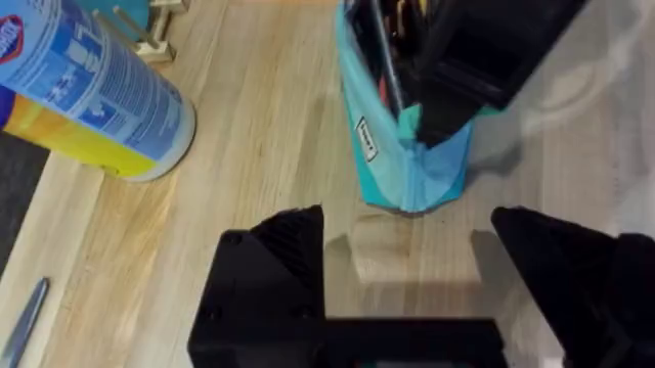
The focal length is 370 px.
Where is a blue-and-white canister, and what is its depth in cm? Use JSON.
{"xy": [87, 87], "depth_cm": 26.0}
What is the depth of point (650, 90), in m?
0.28
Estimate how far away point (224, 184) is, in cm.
35.0
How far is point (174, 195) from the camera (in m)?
0.36
